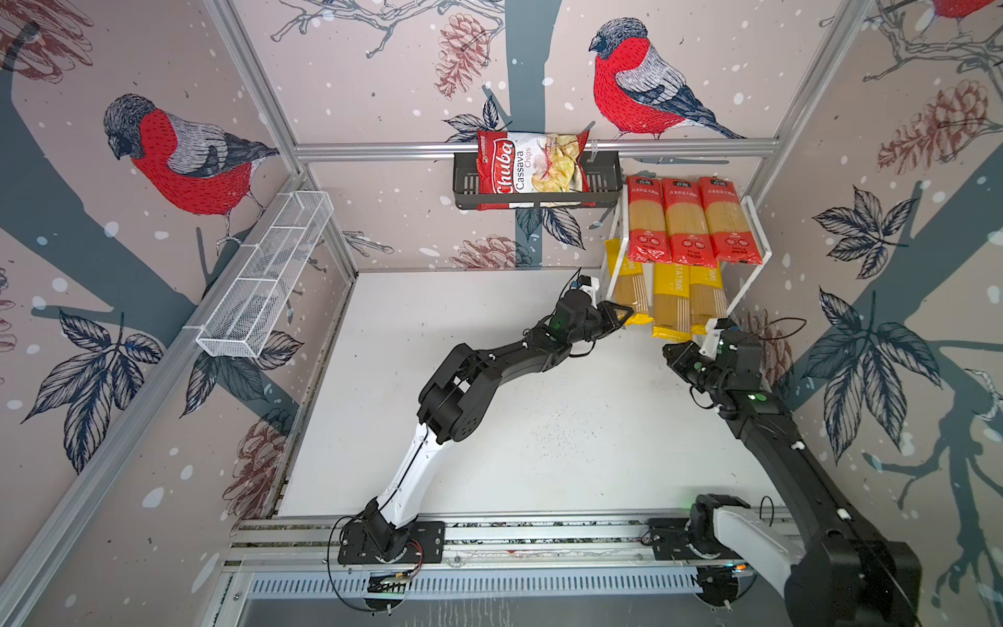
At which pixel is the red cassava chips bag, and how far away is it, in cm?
(546, 162), 88.8 cm
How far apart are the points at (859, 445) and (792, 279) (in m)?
0.378
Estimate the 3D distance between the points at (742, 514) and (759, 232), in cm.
55.2
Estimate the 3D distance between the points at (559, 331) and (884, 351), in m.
0.586
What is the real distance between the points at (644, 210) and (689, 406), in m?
0.426
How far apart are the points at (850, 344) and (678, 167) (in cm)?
56.3
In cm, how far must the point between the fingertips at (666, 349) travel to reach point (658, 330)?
4.5
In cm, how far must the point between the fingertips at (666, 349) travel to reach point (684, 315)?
10.4
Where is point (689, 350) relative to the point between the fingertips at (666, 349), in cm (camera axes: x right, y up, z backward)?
-0.1, 1.2, 10.9
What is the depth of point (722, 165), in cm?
100.6
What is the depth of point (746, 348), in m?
0.611
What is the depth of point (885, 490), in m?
0.696
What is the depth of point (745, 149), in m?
0.951
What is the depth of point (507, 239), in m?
1.203
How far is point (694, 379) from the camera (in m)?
0.720
